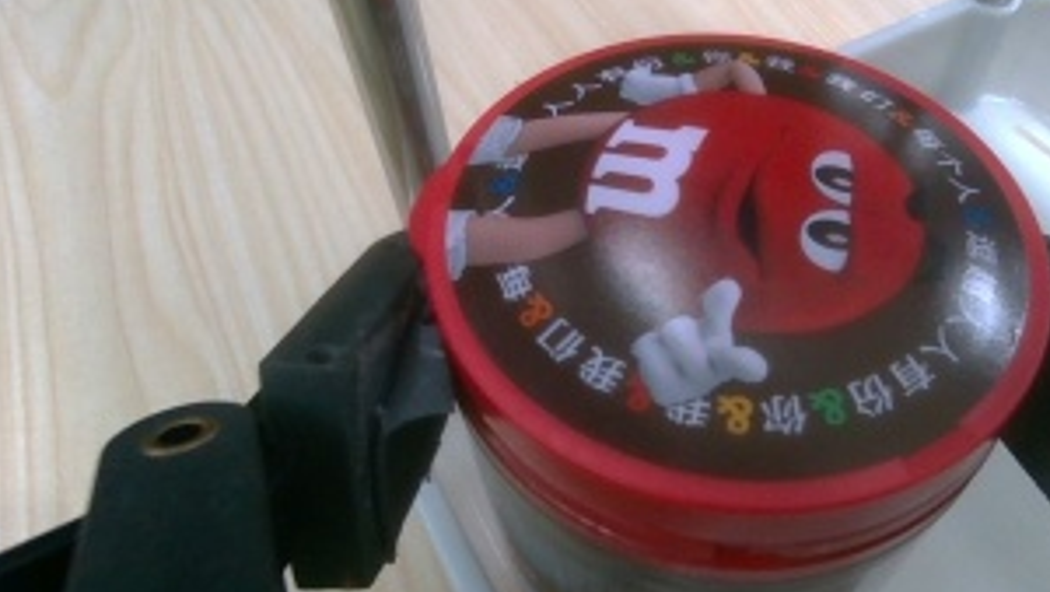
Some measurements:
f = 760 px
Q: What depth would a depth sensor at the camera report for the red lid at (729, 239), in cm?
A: 8.0 cm
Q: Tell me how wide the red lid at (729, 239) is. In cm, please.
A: 6.3 cm
